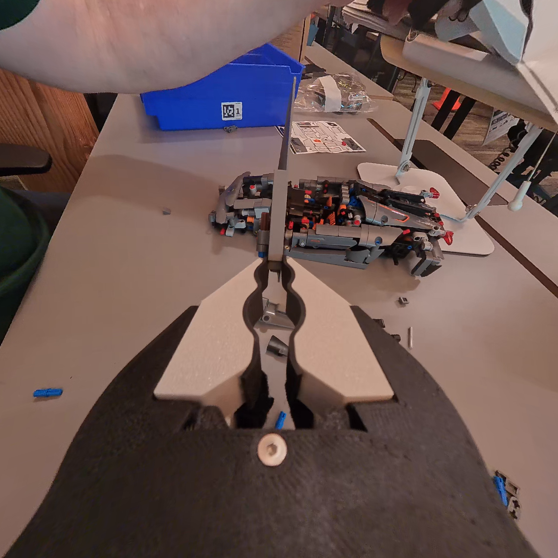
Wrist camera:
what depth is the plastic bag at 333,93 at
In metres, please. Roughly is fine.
0.58 m.
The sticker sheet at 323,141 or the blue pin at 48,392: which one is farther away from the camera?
The sticker sheet.
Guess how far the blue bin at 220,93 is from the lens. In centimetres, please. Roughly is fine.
44 cm.
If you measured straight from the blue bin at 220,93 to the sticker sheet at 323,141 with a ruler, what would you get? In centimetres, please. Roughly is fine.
22 cm.
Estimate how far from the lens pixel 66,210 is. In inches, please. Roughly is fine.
12 in.
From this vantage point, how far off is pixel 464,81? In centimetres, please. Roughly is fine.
27 cm.
